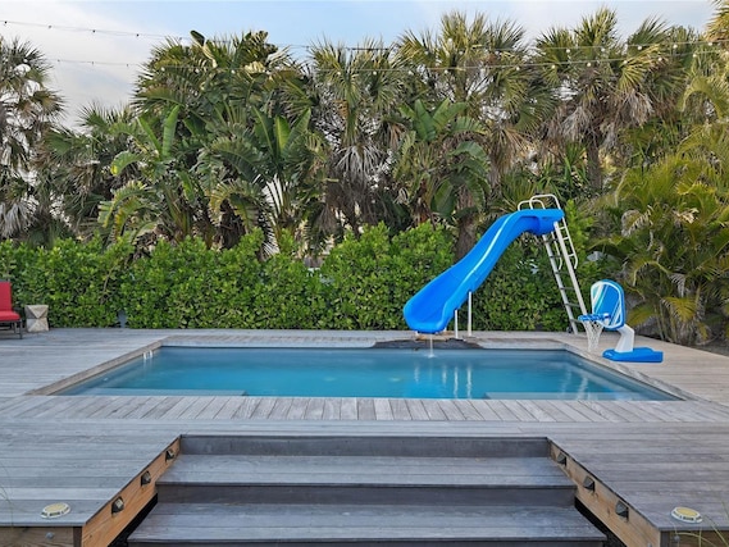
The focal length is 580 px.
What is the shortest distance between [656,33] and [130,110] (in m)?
11.4

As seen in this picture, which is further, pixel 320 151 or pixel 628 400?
pixel 320 151

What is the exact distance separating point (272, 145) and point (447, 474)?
27.8 feet

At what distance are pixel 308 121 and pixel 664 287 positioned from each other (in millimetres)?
6797

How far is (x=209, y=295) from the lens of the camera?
986 centimetres

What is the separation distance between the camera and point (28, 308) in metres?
9.22

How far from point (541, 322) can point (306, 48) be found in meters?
6.86

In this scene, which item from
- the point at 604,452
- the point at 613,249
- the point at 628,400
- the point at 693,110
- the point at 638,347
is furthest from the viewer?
the point at 693,110

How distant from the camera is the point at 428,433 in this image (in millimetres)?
3967

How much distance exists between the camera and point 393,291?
32.3 ft

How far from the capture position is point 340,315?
9.98m

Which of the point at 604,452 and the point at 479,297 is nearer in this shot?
the point at 604,452

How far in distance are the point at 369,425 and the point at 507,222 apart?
18.4 feet

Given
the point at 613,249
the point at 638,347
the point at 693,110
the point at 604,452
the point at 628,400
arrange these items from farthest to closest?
the point at 693,110, the point at 613,249, the point at 638,347, the point at 628,400, the point at 604,452

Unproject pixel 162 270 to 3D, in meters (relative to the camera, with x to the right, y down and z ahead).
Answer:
(-3.41, -0.04, 9.72)

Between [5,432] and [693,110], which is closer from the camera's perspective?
[5,432]

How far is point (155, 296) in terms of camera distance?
9771 mm

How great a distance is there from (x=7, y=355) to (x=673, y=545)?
23.7ft

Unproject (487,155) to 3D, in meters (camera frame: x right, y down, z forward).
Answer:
(2.40, -2.30, 11.41)

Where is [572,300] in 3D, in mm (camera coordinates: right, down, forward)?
(3485, 452, 9842)

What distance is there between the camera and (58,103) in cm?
1273

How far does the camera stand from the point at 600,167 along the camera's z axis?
13777 millimetres

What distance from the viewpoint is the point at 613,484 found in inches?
122
